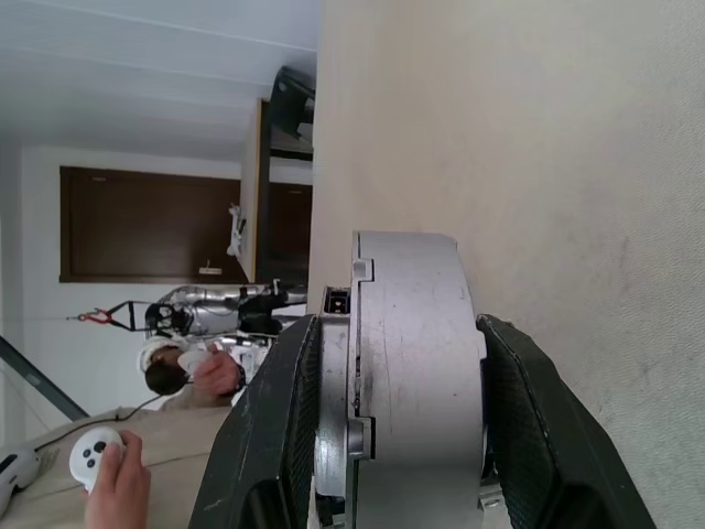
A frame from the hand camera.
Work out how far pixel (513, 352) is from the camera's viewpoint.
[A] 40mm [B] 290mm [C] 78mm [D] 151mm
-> C
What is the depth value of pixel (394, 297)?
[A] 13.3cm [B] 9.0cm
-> B
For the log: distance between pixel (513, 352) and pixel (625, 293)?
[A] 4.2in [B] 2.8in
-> A
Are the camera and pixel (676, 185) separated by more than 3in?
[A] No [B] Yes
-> B
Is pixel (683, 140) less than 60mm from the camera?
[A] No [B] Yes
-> A
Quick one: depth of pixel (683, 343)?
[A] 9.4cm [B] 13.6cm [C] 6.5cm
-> B
